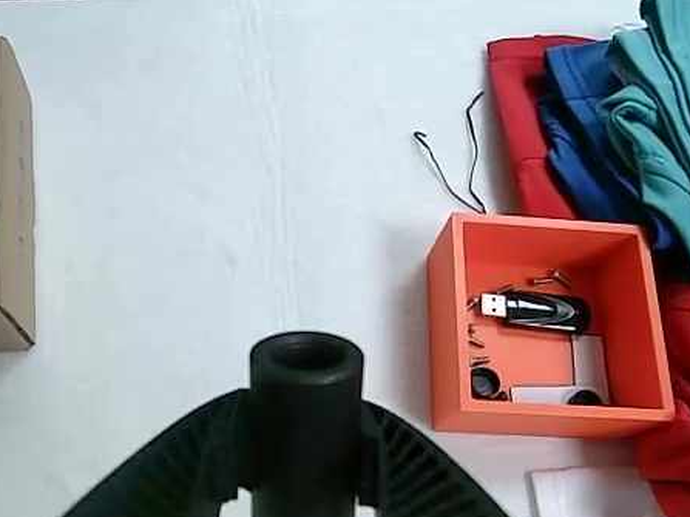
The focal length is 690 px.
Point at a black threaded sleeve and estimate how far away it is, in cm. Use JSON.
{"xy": [304, 473], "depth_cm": 12.9}
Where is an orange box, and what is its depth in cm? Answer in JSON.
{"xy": [451, 327], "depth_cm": 33.8}
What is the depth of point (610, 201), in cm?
37.6
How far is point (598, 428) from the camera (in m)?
0.342
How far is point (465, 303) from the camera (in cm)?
33.3
